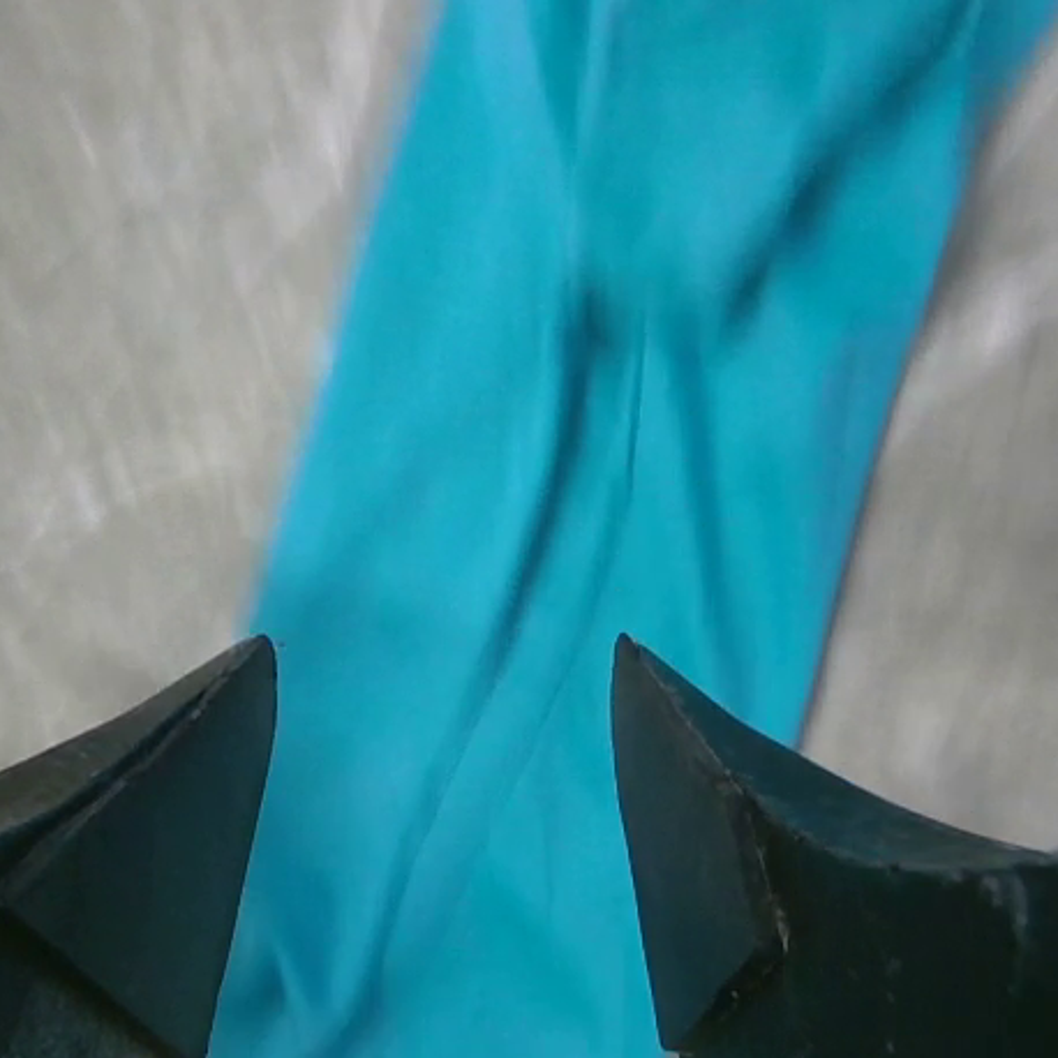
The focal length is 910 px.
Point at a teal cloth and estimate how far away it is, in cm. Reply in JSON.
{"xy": [661, 229], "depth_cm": 30.3}
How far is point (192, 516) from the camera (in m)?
0.40
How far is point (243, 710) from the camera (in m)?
0.13
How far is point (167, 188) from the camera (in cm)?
40.7
